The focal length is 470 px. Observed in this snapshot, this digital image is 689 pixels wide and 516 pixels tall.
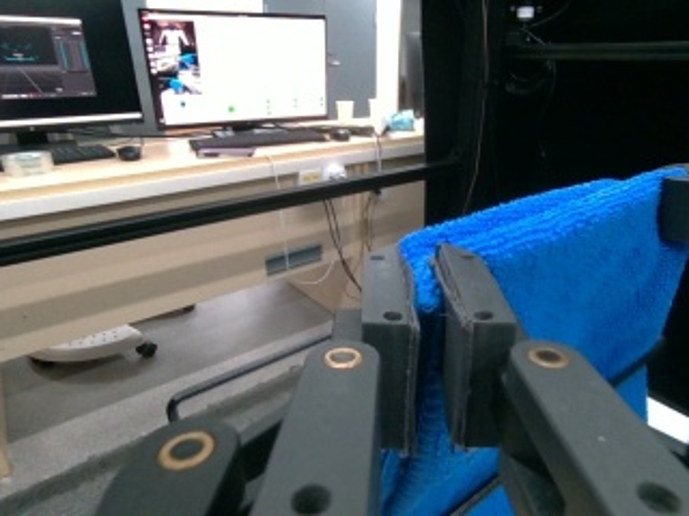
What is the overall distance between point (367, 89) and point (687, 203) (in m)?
4.82

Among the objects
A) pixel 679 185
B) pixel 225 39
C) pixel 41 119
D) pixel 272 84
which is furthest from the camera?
pixel 272 84

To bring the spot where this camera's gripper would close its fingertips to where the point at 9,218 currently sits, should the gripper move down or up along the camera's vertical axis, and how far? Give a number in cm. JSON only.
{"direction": "up", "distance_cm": 9.5}

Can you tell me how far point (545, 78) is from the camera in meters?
1.29

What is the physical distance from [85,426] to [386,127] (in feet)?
4.58

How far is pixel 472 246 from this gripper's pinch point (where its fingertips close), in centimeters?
1.8

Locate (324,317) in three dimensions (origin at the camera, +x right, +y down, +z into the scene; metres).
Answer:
(-0.082, 0.246, 1.953)

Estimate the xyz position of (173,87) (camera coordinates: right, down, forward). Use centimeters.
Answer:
(-54.2, -54.5, 151.5)

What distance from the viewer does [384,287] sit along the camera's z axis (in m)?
0.09

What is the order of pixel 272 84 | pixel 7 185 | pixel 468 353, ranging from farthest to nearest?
pixel 272 84
pixel 7 185
pixel 468 353

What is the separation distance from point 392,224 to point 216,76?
0.79 m

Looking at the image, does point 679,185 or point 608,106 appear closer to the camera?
point 679,185

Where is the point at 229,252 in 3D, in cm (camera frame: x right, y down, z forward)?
(-34.6, -1.6, 143.8)

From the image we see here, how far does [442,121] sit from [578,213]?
130.1 centimetres

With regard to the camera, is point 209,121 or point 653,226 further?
point 209,121

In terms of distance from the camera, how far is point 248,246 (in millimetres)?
1467

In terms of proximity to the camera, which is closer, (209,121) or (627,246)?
(627,246)

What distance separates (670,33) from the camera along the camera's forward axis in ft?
3.35

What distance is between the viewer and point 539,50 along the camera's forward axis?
1243 millimetres

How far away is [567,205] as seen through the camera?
5.80 inches

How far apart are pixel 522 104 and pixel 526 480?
1476 millimetres

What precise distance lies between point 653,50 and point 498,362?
49.65 inches

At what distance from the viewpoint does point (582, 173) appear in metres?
1.31

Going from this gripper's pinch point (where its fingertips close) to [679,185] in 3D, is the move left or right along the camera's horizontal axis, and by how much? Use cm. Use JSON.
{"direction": "right", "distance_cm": 10.2}

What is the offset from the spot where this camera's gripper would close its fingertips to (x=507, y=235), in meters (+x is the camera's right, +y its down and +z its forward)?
(0.026, -0.013, 0.007)

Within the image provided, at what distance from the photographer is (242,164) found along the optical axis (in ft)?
4.42

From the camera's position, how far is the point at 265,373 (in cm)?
162.4
